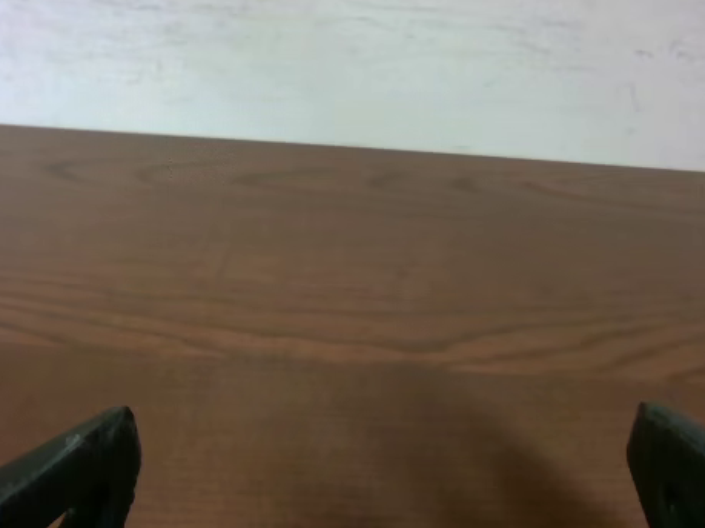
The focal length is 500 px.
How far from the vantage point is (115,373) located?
30.3 centimetres

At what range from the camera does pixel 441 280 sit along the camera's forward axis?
0.389 meters

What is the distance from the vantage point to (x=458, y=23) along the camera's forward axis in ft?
1.689

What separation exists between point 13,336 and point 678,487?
366 mm

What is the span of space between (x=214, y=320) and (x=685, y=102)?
557 mm

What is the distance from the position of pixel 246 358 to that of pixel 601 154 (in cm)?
49.2

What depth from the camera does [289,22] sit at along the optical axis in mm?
527

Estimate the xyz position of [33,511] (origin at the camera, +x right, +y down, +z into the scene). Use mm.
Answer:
(-44, 34, 71)

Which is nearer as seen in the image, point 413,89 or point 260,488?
point 260,488

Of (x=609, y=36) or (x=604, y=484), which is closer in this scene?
(x=604, y=484)

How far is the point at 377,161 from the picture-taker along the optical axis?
56.9cm

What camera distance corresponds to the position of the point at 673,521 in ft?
0.260

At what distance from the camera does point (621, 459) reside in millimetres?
260

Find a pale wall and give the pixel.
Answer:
(352, 51)

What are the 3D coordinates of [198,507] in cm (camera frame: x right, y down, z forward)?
(-7.2, 11.4, 23.7)

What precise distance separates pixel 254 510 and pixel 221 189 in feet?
1.104

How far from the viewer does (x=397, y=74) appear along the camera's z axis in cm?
54.9

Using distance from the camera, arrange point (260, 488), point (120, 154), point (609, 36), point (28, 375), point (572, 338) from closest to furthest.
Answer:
1. point (260, 488)
2. point (28, 375)
3. point (572, 338)
4. point (609, 36)
5. point (120, 154)
